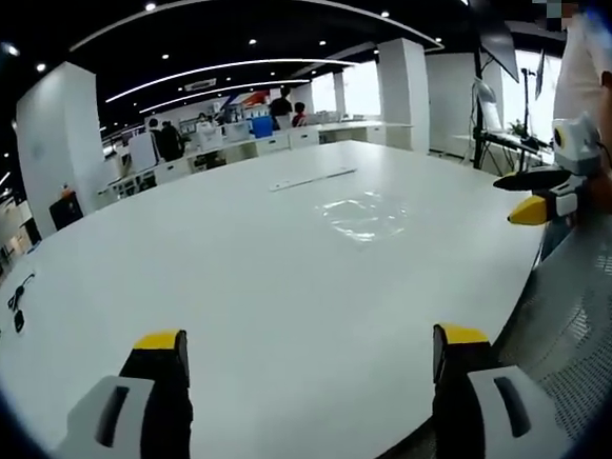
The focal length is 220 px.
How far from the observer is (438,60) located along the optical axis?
2896 mm

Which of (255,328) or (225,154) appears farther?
(225,154)

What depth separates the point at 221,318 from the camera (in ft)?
0.763

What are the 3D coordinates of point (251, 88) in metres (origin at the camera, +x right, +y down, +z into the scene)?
(-1.572, -3.998, 5.323)

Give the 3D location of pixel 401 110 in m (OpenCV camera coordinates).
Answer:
(1.707, -2.136, 3.316)

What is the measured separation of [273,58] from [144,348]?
584.4cm

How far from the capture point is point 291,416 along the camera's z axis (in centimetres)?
13.2

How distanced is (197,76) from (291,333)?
6009 millimetres

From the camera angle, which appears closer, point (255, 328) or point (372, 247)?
point (255, 328)

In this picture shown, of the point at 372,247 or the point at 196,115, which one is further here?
the point at 196,115

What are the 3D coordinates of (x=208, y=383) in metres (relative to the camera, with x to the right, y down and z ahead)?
(-0.092, 0.144, 0.157)

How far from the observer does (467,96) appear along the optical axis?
274.8 centimetres

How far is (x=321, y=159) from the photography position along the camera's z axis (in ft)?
3.036

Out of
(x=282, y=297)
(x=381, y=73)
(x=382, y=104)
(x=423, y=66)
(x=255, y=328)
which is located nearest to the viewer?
(x=255, y=328)

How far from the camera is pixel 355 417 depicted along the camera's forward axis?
125 millimetres

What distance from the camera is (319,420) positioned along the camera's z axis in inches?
4.97

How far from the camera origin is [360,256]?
31.3 cm

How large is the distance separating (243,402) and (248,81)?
6849 mm

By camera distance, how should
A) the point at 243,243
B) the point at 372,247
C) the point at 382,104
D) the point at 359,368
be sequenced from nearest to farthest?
1. the point at 359,368
2. the point at 372,247
3. the point at 243,243
4. the point at 382,104

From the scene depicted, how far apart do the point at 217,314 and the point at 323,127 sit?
316.0cm

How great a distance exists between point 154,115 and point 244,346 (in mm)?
7050

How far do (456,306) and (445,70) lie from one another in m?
4.890

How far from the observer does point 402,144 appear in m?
3.383
